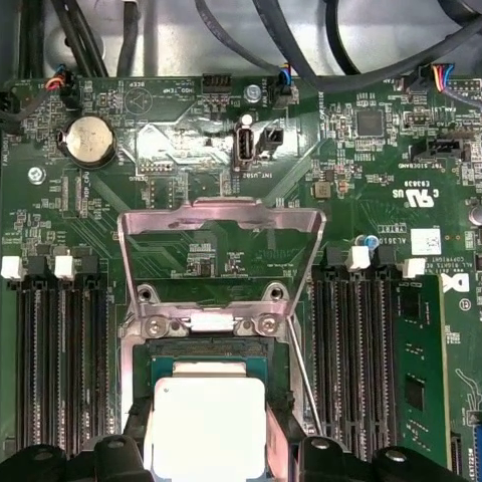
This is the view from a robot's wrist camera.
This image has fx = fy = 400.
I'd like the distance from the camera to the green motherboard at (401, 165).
Around 17.4 cm.

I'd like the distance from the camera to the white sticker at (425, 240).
Around 17.2 cm.

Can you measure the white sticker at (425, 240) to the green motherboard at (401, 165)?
Around 3.5 cm.

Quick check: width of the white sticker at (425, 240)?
Around 1.3 cm.

